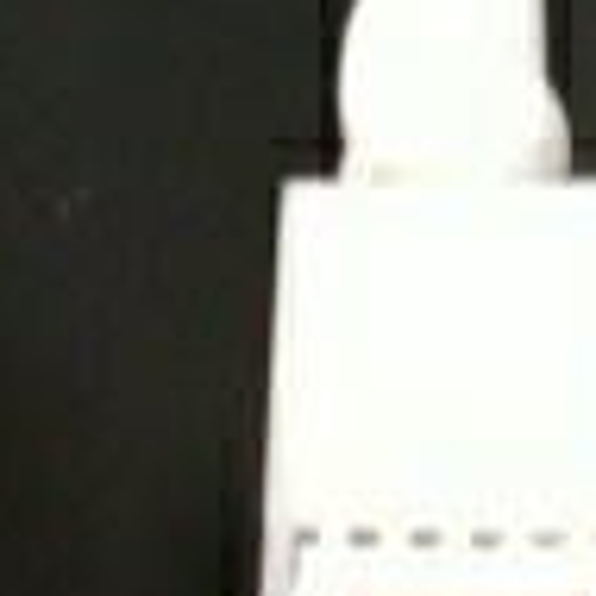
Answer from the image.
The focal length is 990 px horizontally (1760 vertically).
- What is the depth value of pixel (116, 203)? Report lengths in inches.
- 5.0 in.
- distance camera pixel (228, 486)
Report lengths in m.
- 0.113 m.
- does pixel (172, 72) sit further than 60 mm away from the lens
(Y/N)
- Y.
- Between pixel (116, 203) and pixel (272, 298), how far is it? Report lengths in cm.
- 2.2 cm.
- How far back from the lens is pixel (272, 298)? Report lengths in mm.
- 120 mm.
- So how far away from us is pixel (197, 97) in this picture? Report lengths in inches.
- 5.1 in.
